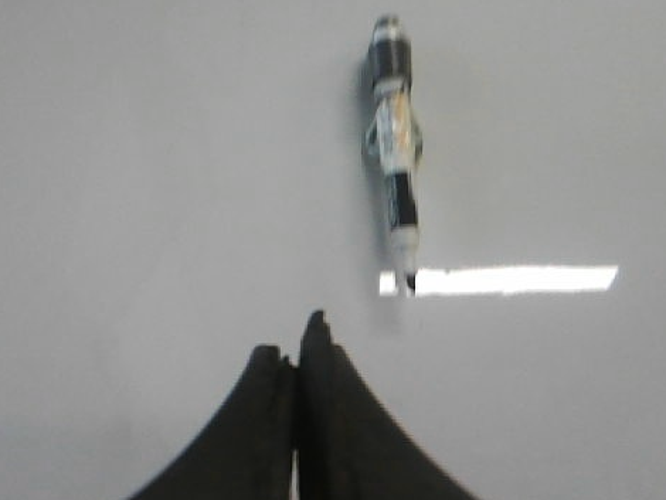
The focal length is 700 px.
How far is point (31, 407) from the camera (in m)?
0.354
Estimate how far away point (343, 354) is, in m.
0.112
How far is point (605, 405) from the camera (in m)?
0.345
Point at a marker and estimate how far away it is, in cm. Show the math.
Pixel: (393, 136)
Opposite edges: (393, 16), (393, 257)
Span in pixels = 257 - 16 = 241 px
Real span ≈ 11.9 cm
Depth = focal length · real span / span in pixels = 700 · 11.9 / 241 = 34.6 cm
